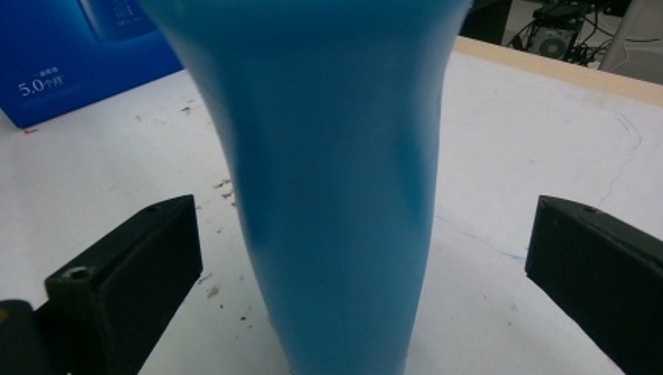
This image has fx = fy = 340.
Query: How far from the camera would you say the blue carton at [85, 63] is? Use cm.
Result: 30.4 centimetres
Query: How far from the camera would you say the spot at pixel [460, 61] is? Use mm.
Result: 327 millimetres
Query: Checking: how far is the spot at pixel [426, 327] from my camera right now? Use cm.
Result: 14.8 centimetres
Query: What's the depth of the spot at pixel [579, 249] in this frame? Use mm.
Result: 76 millimetres
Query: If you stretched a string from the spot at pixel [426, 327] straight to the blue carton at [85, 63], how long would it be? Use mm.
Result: 352 millimetres
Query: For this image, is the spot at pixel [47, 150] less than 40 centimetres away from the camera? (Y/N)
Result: Y
